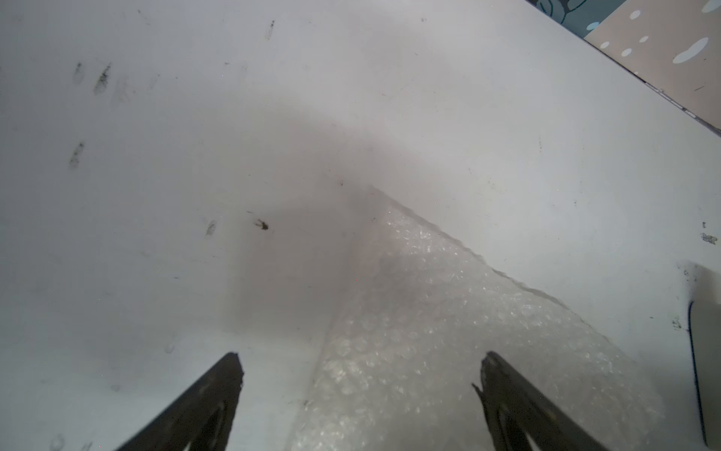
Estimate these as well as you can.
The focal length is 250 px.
<question>Should the end effector go left or right so it's aligned with the bubble wrap located at (432,309)?</question>
<answer>right</answer>
<question>Distance the end effector must still advance to come level with the bubble wrap located at (432,309)?</question>
<answer>0.053 m</answer>
